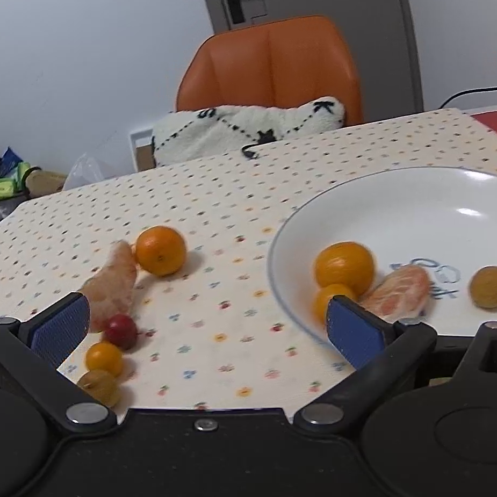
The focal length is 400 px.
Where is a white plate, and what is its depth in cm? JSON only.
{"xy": [452, 221], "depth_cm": 26.7}
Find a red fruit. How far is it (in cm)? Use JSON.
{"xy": [121, 330], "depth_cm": 25.8}
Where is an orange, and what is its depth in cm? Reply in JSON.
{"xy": [160, 248], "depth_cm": 31.9}
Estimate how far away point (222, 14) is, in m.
1.587
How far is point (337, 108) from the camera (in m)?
0.816
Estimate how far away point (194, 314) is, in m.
0.282
